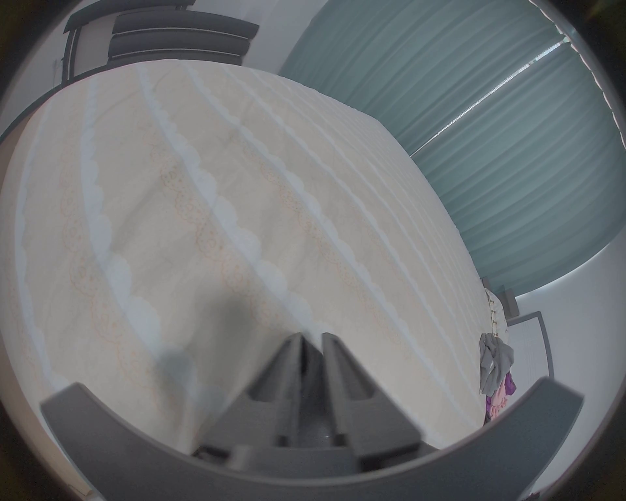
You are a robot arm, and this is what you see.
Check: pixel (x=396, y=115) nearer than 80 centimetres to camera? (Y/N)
N
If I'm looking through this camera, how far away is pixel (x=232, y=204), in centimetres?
approx. 11.6 centimetres
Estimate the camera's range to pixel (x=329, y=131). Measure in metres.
approx. 0.283 metres
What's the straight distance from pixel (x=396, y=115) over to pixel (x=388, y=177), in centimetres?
approx. 129.0 centimetres
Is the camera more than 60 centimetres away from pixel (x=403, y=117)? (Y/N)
Y
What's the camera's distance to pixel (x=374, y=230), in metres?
approx. 0.213 metres
